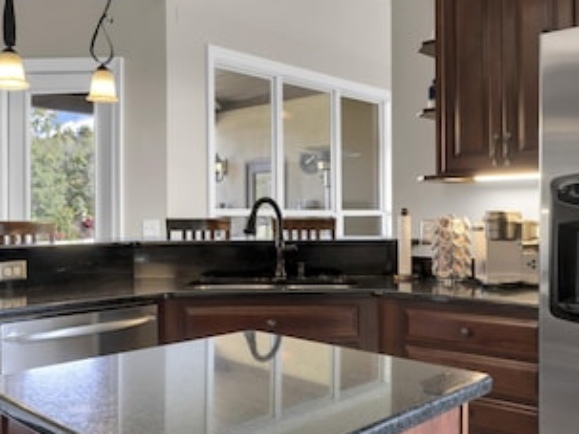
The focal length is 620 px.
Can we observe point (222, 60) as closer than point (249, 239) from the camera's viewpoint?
No

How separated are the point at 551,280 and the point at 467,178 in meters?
0.95

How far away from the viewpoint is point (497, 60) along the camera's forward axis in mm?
2509

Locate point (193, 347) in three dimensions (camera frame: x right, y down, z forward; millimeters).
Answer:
(-217, 297, 1403)

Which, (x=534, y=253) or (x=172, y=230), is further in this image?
(x=172, y=230)

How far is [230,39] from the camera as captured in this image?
5172mm

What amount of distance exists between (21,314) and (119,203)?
9.21ft

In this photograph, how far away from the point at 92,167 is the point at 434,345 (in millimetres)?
3363

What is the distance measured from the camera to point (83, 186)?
4.86 meters

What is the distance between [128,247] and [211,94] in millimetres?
2257

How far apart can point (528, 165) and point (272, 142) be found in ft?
11.3

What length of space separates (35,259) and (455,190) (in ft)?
6.59

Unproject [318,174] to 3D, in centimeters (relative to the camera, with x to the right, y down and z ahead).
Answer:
(29, -41, 620)

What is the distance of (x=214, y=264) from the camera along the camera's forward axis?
303 cm

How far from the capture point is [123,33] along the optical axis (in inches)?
188

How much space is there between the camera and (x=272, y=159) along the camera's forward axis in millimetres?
5680

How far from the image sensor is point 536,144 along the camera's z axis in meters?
2.40

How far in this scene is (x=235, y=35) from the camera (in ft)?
17.1

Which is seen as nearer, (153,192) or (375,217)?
(153,192)

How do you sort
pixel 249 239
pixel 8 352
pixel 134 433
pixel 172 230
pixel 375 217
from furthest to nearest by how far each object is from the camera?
pixel 375 217, pixel 172 230, pixel 249 239, pixel 8 352, pixel 134 433

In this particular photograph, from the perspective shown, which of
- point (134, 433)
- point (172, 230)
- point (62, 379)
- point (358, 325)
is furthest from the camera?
point (172, 230)

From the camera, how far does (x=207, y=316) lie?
2.52 meters

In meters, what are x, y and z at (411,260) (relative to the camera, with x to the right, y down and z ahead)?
(0.60, 0.22, 3.02)
